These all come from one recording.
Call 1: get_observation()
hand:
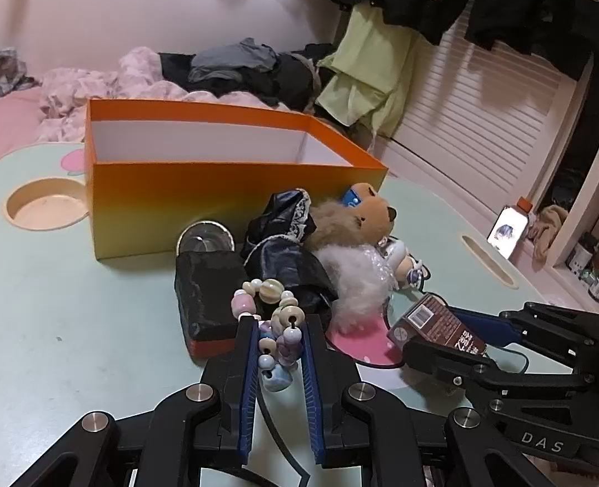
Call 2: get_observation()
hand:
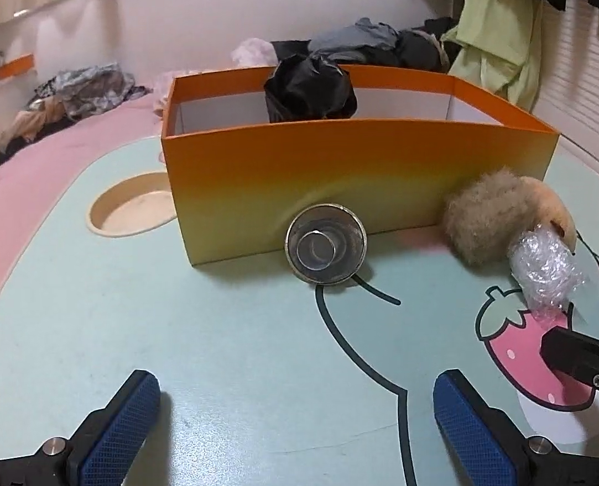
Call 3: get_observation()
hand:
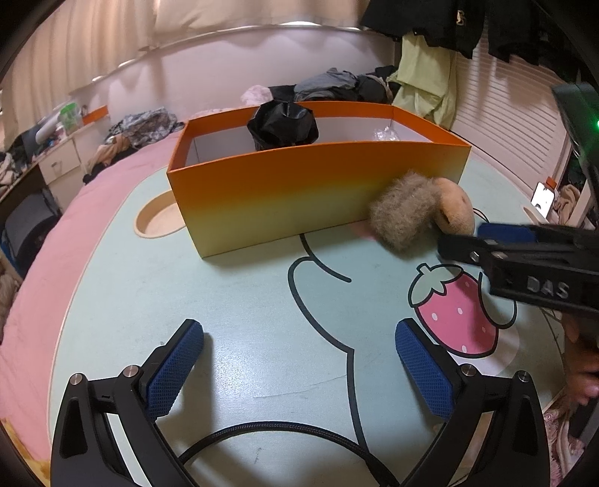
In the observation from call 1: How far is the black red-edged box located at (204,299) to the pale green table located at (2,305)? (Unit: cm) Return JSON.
{"value_cm": 12.0}
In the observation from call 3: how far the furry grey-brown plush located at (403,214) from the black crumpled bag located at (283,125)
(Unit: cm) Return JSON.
{"value_cm": 9.7}
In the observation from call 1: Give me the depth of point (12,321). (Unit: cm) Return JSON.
{"value_cm": 12.9}
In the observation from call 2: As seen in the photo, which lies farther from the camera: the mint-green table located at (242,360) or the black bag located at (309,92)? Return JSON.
{"value": "black bag"}
